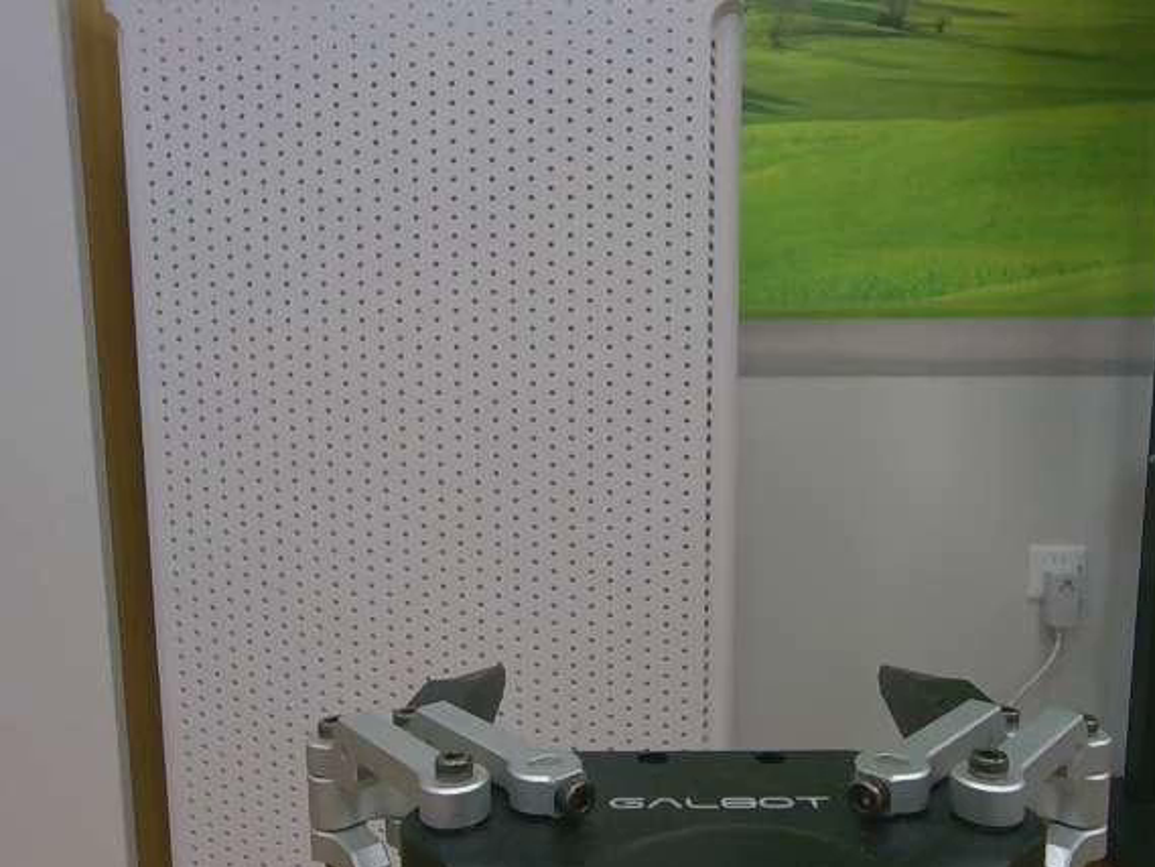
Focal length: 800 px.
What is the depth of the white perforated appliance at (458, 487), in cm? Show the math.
Actual size ≈ 54.5 cm
Edges: (149, 487), (731, 487)
Size in the image = 731 − 149 = 582 px
Depth = focal length × actual size ÷ size in the image = 800 × 54.5 ÷ 582 = 74.9 cm
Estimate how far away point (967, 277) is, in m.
1.18
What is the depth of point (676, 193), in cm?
68.7
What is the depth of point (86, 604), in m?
0.79
